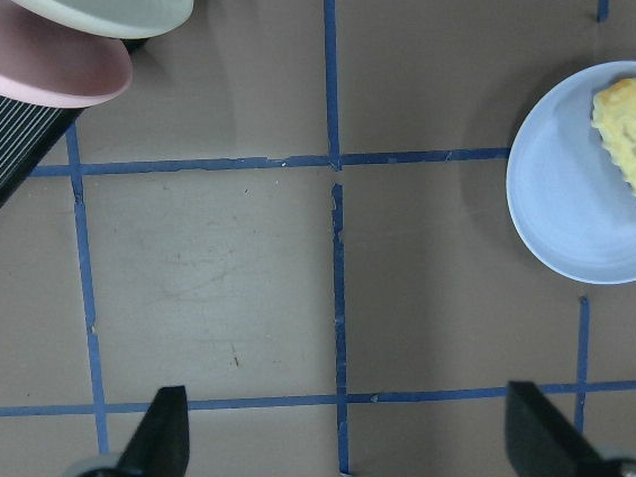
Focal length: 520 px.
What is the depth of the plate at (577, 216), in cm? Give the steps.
True span ≈ 19.0 cm
Opposite edges: (582, 71), (582, 281)
Apparent span = 281 - 71 = 210 px
Depth = focal length · true span / apparent span = 520 · 19.0 / 210 = 47.0 cm
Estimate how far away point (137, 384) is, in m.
0.518
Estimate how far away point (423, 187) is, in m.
0.490
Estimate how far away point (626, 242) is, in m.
0.493
